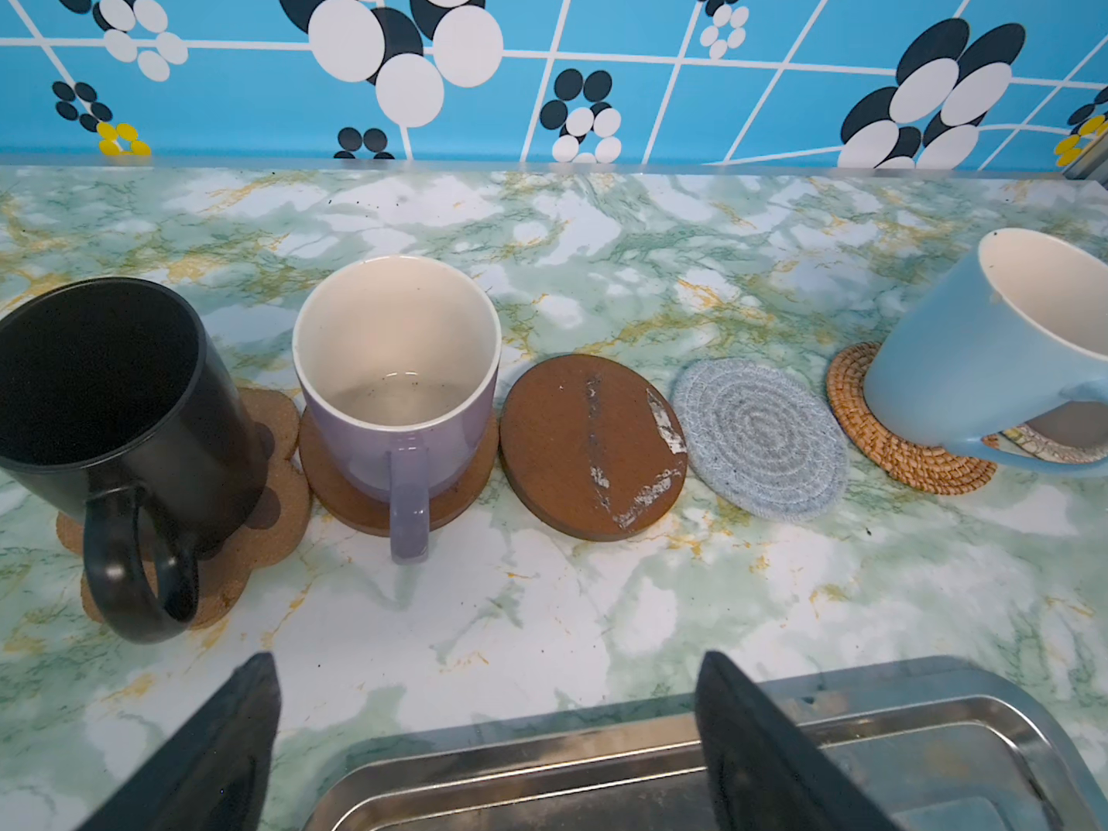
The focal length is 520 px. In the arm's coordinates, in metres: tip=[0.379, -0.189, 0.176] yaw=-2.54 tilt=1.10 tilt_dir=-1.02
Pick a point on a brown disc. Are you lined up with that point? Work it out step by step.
Brown disc: pixel (588, 427)
Where the gripper would land if lowered vertically: (440, 743)
Error right in the picture ~ 0.079 m
Error up in the picture ~ 0.143 m
Picture right, in the arm's axes = (cos(yaw), sin(yaw)) = (cos(-2.54), sin(-2.54)) = (-0.824, -0.566)
Picture up, in the arm's axes = (-sin(yaw), cos(yaw)) = (0.566, -0.824)
Move = error right * picture right + error up * picture up = 0.079 * (-0.824, -0.566) + 0.143 * (0.566, -0.824) = (0.016, -0.163) m
Target = tip + move = (0.379, -0.189) + (0.016, -0.163) = (0.395, -0.352) m
Length of the move = sqrt(0.016**2 + (-0.163)**2) = 0.164 m
Lined up (within 0.02 m)? 0.164 >= 0.02, so no
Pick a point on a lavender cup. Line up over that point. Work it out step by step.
Lavender cup: pixel (398, 338)
Where the gripper would land if lowered vertically: (440, 743)
Error right in the picture ~ -0.031 m
Error up in the picture ~ 0.165 m
Picture right, in the arm's axes = (cos(yaw), sin(yaw)) = (cos(-2.54), sin(-2.54)) = (-0.824, -0.566)
Picture up, in the arm's axes = (-sin(yaw), cos(yaw)) = (0.566, -0.824)
Move = error right * picture right + error up * picture up = -0.031 * (-0.824, -0.566) + 0.165 * (0.566, -0.824) = (0.119, -0.118) m
Target = tip + move = (0.379, -0.189) + (0.119, -0.118) = (0.498, -0.307) m
Length of the move = sqrt(0.119**2 + (-0.118)**2) = 0.168 m
Lined up already (within 0.02 m)? 0.168 >= 0.02, so no
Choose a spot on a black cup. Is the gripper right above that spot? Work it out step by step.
Black cup: pixel (98, 402)
Where the gripper would land if lowered vertically: (440, 743)
Error right in the picture ~ -0.163 m
Error up in the picture ~ 0.119 m
Picture right, in the arm's axes = (cos(yaw), sin(yaw)) = (cos(-2.54), sin(-2.54)) = (-0.824, -0.566)
Picture up, in the arm's axes = (-sin(yaw), cos(yaw)) = (0.566, -0.824)
Move = error right * picture right + error up * picture up = -0.163 * (-0.824, -0.566) + 0.119 * (0.566, -0.824) = (0.202, -0.006) m
Target = tip + move = (0.379, -0.189) + (0.202, -0.006) = (0.581, -0.195) m
Length of the move = sqrt(0.202**2 + (-0.006)**2) = 0.202 m
Lined up (within 0.02 m)? 0.202 >= 0.02, so no
